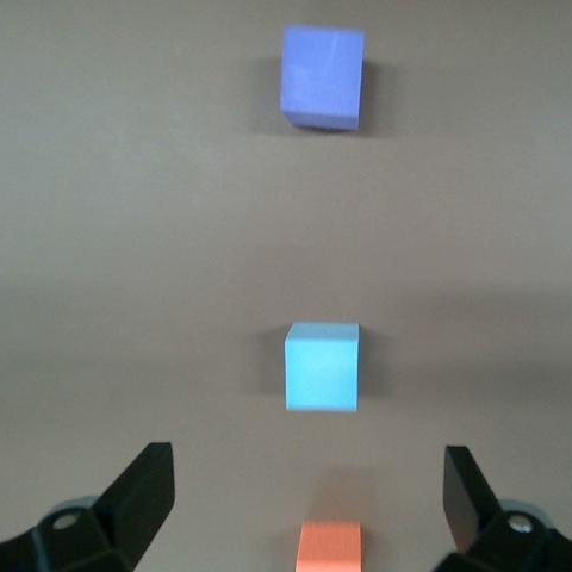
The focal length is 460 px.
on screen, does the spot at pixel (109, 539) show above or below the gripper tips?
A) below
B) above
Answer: A) below
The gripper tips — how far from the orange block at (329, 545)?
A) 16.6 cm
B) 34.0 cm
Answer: B) 34.0 cm
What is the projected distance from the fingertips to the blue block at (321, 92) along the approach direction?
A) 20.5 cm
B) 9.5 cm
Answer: A) 20.5 cm
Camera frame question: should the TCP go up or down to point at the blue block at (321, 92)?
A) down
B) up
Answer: B) up
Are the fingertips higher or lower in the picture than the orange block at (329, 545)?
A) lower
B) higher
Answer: B) higher
